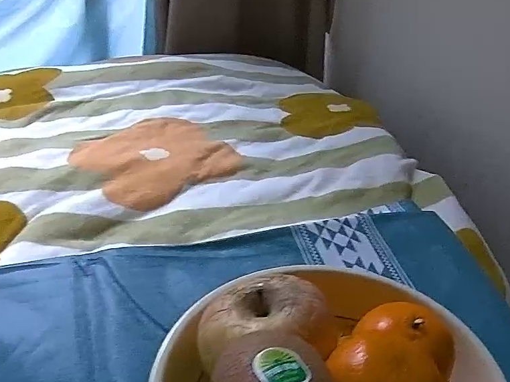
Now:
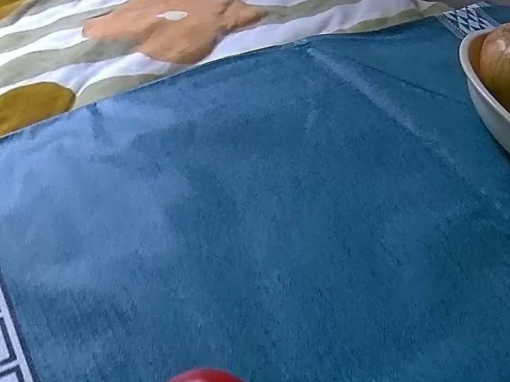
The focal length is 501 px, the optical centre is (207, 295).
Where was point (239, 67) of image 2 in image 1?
[14, 279]
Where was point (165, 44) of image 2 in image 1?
[129, 185]
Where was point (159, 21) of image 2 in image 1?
[138, 158]
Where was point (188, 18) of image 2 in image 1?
[166, 160]
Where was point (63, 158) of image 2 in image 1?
out of view
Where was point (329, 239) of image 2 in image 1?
out of view
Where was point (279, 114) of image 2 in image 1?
out of view
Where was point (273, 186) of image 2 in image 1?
out of view
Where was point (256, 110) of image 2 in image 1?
out of view
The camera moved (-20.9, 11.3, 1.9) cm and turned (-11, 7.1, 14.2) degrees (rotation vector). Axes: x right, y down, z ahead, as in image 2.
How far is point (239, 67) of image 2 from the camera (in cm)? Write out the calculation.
Same point in image 1: (14, 279)
Lens distortion: too large to triangulate
Depth by eye ≈ 30.1 cm
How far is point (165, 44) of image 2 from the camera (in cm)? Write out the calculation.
Same point in image 1: (129, 185)
Lens distortion: too large to triangulate
Depth by eye ≈ 69.0 cm
